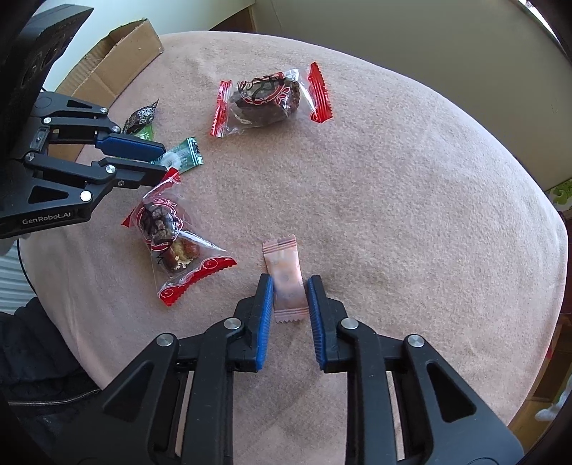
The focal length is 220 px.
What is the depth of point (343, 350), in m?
0.066
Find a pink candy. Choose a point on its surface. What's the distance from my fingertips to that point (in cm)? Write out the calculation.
Where the fingertips would meet: at (289, 286), depth ≈ 12.9 cm
Pink candy: at (286, 279), depth ≈ 12.0 cm
Ahead = object depth - fingertip depth = 12.0 - 12.9 = -0.9 cm
Right of the fingertips ≈ -0.2 cm
Down from the fingertips ≈ -0.7 cm
Total distance = sqrt(ahead^2 + right^2 + down^2) = sqrt((-0.9)^2 + (-0.2)^2 + (-0.7)^2) = 1.2 cm
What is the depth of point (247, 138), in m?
0.147
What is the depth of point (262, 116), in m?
0.133
